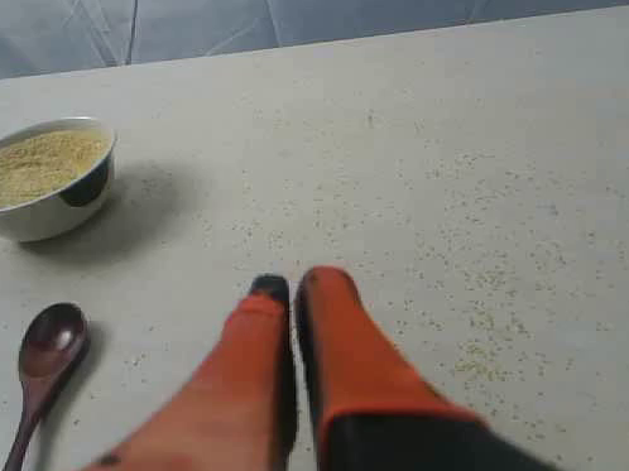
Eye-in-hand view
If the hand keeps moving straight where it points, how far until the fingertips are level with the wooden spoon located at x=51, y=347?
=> 8.1 inches or so.
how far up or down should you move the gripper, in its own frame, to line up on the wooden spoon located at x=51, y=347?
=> Move 6.3 inches down.
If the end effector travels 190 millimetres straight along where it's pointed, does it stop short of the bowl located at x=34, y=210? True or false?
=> True.
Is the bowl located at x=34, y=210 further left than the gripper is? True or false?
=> True.
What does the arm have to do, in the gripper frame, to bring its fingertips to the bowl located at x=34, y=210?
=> Move 6.8 inches left, 4.4 inches down and 11.3 inches forward.
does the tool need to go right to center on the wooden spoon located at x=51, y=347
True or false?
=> False.
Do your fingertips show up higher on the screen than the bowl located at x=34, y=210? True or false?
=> False.
